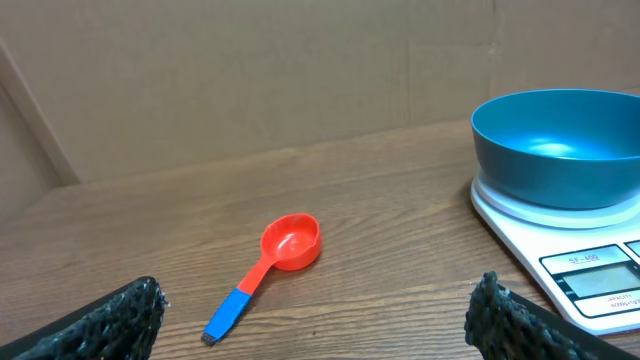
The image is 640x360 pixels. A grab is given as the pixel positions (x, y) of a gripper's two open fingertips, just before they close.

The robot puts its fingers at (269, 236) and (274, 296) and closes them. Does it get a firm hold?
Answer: Yes

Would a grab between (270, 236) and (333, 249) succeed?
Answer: Yes

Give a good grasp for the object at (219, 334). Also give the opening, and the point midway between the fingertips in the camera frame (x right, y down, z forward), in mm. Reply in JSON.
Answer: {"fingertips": [[241, 276], [286, 288]], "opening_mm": 53, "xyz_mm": [-57, 100, 320]}

